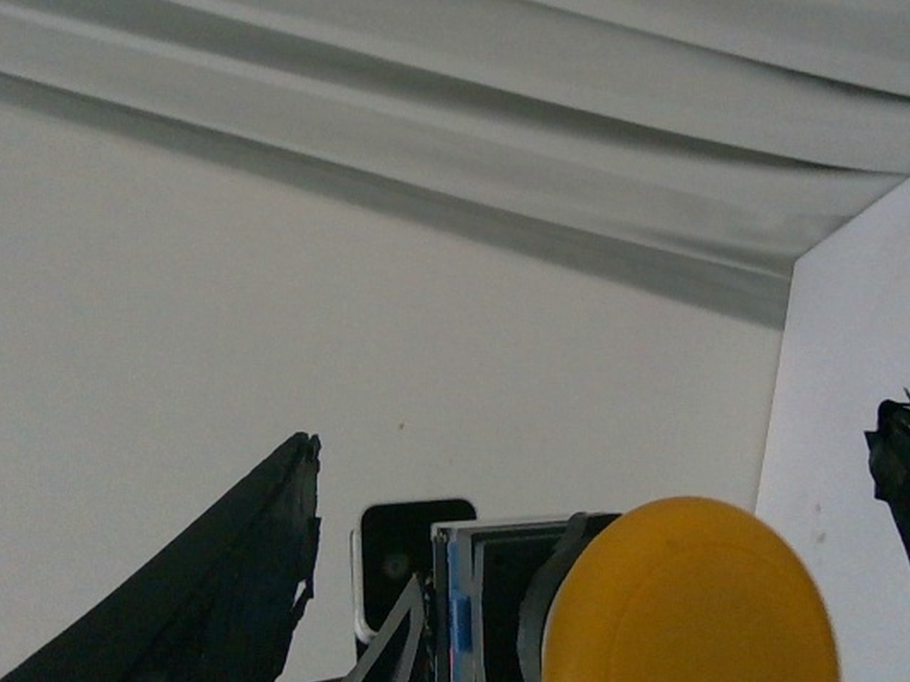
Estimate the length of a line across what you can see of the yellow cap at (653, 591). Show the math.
Actual size ≈ 3.1 cm
Opposite edges: (559, 591), (818, 591)
Size in pixels = 818 - 559 = 259 px
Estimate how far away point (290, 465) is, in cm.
8.6
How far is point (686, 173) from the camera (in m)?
0.676
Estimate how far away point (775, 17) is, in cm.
44.6
